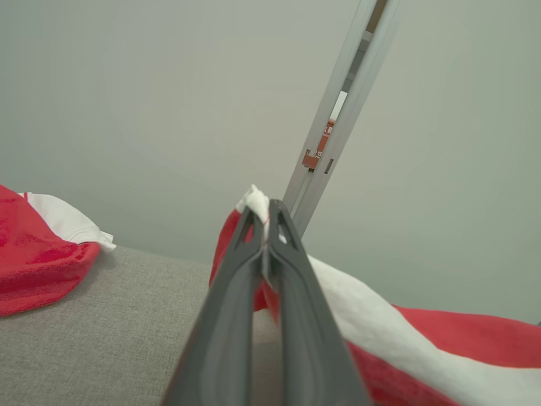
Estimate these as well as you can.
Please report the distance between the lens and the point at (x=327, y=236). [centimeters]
About 67.2 cm
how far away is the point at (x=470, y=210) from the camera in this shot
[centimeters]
About 68.6 cm
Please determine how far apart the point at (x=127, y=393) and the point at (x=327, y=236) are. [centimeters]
About 54.6 cm
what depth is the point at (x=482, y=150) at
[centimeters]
About 62.5 cm
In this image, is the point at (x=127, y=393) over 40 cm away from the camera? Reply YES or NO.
NO
